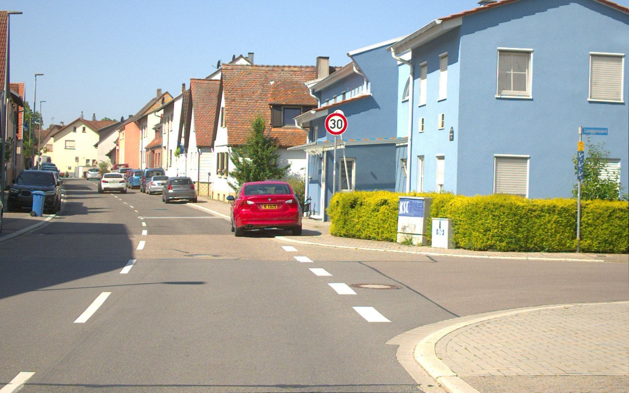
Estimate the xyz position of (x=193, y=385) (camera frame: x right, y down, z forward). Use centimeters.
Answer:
(-88, 143, 834)

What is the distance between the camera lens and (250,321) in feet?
40.1

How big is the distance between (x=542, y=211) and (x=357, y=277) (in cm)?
743

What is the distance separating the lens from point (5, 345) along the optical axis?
10.3 meters

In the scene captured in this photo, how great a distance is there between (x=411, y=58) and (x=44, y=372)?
102 ft

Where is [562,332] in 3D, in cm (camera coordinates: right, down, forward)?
(259, 144, 1166)

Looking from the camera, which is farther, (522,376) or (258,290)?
(258,290)

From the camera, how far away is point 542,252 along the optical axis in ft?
79.3

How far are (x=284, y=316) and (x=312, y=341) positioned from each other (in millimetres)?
2086

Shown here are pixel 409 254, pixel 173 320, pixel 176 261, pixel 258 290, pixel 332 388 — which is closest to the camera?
pixel 332 388

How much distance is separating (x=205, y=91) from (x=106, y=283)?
61502 millimetres

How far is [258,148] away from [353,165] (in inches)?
763

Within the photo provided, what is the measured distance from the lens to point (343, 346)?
416 inches

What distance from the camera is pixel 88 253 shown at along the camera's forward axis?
2213cm

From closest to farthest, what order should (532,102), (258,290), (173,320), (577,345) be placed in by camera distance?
(577,345)
(173,320)
(258,290)
(532,102)

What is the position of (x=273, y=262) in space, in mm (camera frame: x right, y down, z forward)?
(-726, 1283, 20721)

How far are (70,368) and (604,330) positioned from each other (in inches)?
229

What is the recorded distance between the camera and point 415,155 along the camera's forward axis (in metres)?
37.9

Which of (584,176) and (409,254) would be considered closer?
(409,254)

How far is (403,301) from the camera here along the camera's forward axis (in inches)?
582

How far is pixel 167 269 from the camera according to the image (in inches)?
747

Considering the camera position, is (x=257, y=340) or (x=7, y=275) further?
(x=7, y=275)

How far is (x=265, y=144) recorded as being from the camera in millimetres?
60066
